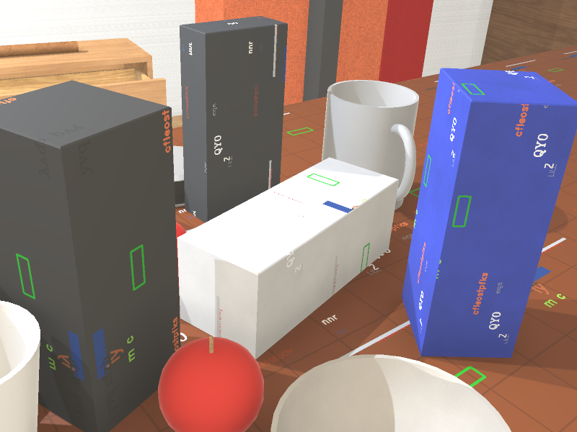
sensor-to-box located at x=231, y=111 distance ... 55.8 cm.
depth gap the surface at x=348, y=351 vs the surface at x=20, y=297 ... 9.8 cm.
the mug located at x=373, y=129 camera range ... 58.5 cm.
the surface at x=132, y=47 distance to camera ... 155.6 cm.
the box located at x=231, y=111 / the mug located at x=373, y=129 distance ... 13.4 cm.
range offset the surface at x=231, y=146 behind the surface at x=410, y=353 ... 13.0 cm.
